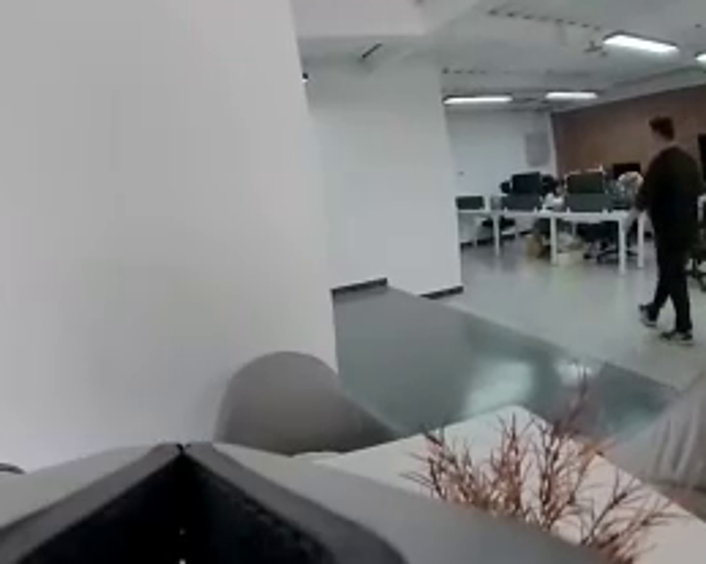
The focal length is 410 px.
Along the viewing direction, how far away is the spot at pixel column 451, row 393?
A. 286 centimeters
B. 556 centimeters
A

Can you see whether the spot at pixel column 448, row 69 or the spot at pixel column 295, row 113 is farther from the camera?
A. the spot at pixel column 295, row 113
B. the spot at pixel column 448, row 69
B

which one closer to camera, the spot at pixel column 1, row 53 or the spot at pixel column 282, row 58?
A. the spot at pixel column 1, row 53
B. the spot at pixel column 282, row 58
A

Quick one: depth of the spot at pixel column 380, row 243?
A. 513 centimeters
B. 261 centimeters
A

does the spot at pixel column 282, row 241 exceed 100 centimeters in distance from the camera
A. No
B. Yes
B

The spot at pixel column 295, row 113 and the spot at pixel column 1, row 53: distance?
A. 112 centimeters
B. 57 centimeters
A

